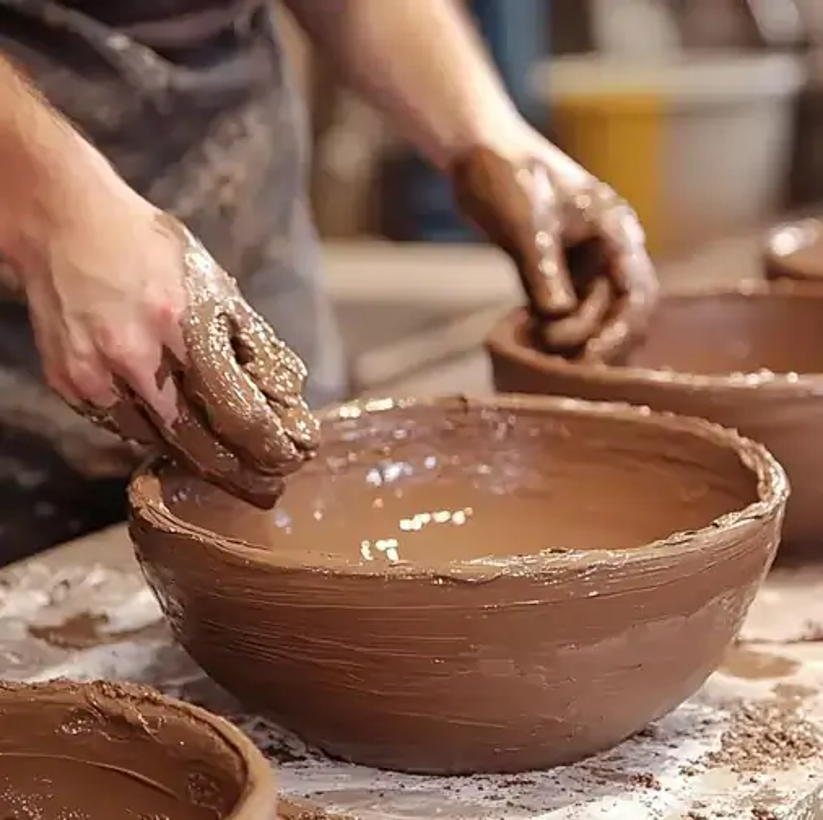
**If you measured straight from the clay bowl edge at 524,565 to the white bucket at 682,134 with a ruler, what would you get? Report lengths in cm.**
187.9 centimeters

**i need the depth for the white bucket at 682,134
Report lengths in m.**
2.801 meters

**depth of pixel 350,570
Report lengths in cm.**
98.4 centimeters

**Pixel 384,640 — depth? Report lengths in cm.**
98.7 centimeters

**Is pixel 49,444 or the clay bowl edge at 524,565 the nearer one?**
the clay bowl edge at 524,565

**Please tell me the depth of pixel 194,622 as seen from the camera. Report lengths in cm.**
103.4 centimeters

